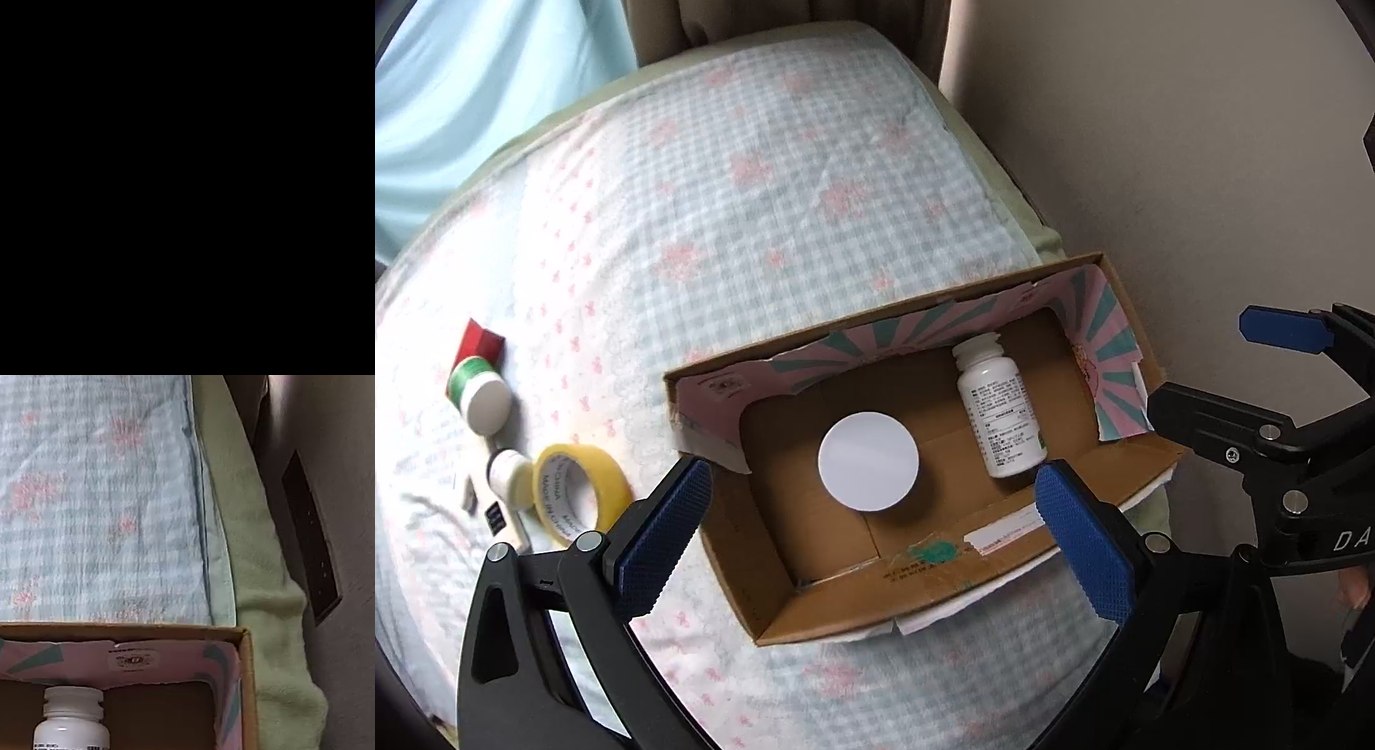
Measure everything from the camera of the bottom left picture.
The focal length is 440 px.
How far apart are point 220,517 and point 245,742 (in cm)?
22.4

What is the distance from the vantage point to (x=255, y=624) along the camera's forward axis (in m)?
0.348

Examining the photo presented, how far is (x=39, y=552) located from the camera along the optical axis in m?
0.347

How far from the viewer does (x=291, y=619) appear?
37.9 cm

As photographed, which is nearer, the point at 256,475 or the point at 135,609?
the point at 135,609

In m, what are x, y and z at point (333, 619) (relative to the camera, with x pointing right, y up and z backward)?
(0.200, -0.066, -0.578)

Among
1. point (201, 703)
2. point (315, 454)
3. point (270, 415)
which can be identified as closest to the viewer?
point (201, 703)

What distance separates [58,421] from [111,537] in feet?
0.495

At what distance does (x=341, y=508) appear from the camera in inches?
22.05

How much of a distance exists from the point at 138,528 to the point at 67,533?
5.8 centimetres

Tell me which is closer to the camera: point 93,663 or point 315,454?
point 93,663

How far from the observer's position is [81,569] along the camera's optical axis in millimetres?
343

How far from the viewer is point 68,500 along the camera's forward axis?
1.227 ft

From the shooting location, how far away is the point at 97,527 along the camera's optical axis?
364 mm

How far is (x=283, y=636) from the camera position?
36.3cm

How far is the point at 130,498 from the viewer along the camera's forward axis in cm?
38.2

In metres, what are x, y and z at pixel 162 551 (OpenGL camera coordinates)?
(-0.020, 0.008, -0.358)

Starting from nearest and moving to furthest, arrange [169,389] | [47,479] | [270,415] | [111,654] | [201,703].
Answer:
[111,654] → [201,703] → [47,479] → [169,389] → [270,415]

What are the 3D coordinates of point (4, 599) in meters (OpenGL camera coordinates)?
(-0.142, -0.026, -0.326)

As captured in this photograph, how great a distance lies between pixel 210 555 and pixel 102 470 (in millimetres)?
126

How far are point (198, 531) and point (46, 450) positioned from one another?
0.165m

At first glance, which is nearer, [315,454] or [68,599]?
[68,599]

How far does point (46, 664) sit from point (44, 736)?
1.75 inches
